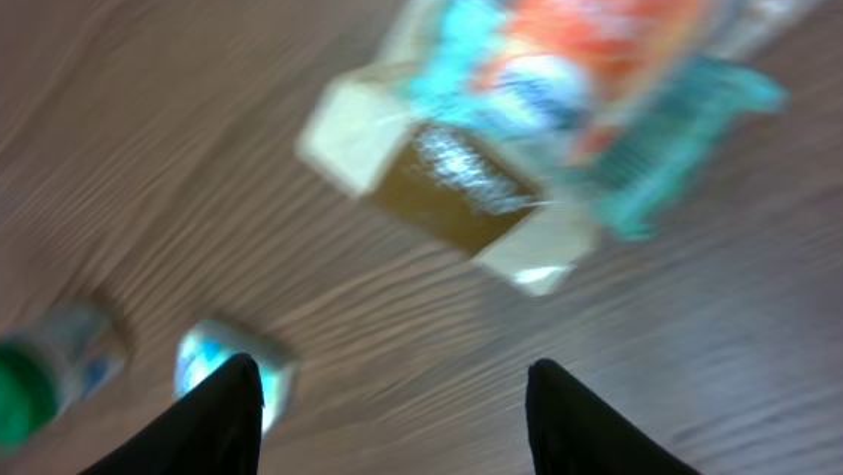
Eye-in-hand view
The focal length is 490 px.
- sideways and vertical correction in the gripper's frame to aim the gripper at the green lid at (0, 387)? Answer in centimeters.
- 25.2 cm left, 15.6 cm down
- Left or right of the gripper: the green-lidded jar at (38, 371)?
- Left
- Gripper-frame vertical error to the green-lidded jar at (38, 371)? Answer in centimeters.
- 15.3 cm down
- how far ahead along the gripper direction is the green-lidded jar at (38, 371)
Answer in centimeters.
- Approx. 16.0 cm
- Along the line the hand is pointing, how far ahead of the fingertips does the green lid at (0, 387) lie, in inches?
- Approx. 5.9 in
